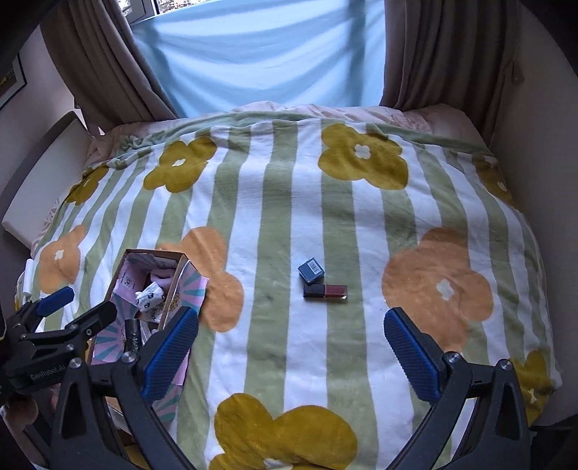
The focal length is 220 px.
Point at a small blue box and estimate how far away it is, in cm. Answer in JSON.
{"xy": [310, 270], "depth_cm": 41.5}
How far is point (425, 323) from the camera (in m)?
0.346
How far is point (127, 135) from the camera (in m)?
0.761
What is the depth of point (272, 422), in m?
0.274
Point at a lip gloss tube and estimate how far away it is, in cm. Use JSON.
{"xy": [322, 291], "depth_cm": 40.6}
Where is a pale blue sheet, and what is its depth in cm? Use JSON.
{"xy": [231, 72], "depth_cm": 77.1}
